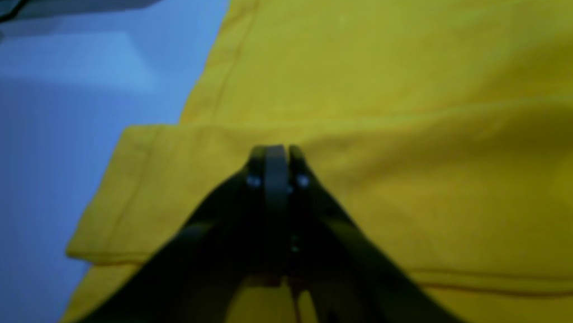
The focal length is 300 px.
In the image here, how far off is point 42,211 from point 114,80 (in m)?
0.10

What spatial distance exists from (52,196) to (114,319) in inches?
6.72

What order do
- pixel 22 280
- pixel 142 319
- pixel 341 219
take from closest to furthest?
pixel 142 319 → pixel 341 219 → pixel 22 280

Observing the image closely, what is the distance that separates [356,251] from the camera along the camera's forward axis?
0.07 m

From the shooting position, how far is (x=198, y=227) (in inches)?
3.04

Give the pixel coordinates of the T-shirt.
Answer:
(414, 144)

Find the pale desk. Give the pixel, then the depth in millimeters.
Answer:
(12,200), 188 millimeters

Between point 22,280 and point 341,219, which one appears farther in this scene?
point 22,280

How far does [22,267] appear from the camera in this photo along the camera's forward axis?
15.3 cm

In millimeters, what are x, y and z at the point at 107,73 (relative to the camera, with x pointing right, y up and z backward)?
(-138, 68, -233)

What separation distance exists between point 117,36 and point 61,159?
0.12 m

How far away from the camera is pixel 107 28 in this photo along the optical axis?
273mm

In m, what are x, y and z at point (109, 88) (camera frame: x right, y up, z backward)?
(-0.130, 0.054, -0.221)

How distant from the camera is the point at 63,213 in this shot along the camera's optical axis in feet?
0.55

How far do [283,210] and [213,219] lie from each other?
2.3 centimetres

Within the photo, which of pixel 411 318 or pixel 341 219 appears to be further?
pixel 341 219

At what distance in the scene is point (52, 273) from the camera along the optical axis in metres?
0.14

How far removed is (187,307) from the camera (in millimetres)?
62

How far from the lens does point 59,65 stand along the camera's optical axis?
0.881ft
